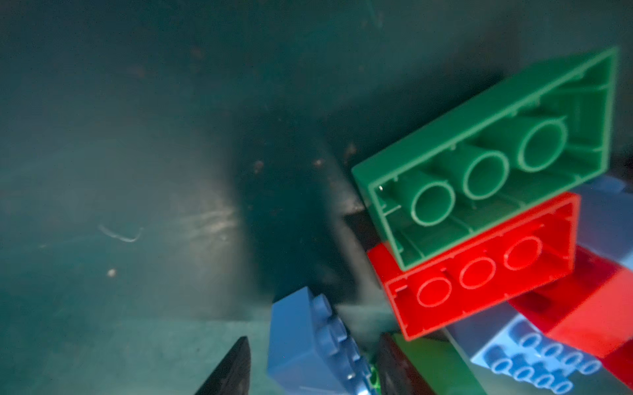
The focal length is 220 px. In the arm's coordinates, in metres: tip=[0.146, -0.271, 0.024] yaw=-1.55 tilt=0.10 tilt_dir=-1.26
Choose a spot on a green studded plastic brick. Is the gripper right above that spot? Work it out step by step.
Green studded plastic brick: pixel (519, 144)
Going straight down, the gripper lands at: (310, 345)
Error right in the picture ~ 0.056 m
Error up in the picture ~ 0.077 m
Picture right, in the arm's axes = (cos(yaw), sin(yaw)) = (cos(-1.55), sin(-1.55)) = (0.021, -1.000)
Picture up, in the arm's axes = (-sin(yaw), cos(yaw)) = (1.000, 0.021)
Move = error right * picture right + error up * picture up = 0.056 * (0.021, -1.000) + 0.077 * (1.000, 0.021) = (0.078, -0.054) m
Target = tip + move = (0.146, -0.271) + (0.078, -0.054) = (0.224, -0.325) m
Distance to move = sqrt(0.078**2 + (-0.054)**2) = 0.095 m
Lined up (within 0.02 m)? 0.095 >= 0.02, so no
